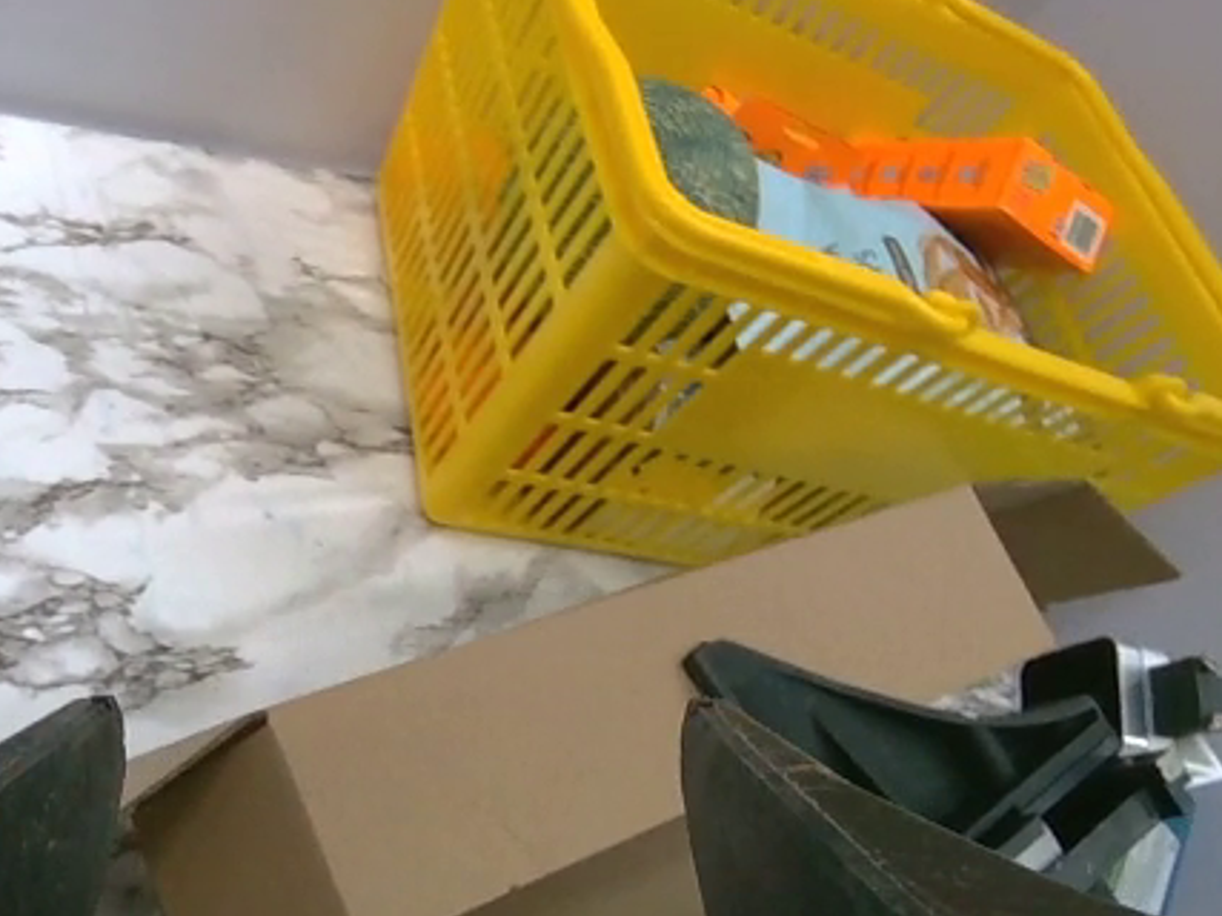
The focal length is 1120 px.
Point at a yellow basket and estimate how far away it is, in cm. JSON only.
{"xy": [651, 379], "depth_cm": 47.3}
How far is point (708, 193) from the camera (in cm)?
47.3
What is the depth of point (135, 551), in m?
0.497
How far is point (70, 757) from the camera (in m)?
0.131
